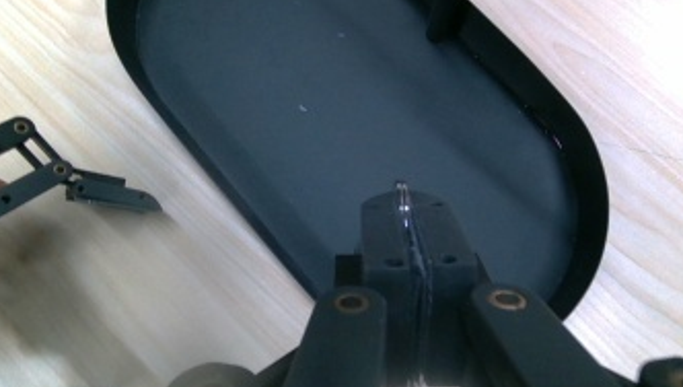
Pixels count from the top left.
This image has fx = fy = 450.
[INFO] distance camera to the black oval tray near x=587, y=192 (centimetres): 22.1
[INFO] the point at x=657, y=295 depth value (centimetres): 22.4
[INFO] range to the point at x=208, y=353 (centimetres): 23.1
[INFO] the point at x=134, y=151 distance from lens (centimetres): 25.2
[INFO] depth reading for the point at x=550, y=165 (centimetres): 23.6
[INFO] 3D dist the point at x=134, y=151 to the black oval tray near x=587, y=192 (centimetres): 24.2
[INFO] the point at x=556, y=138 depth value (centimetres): 23.7
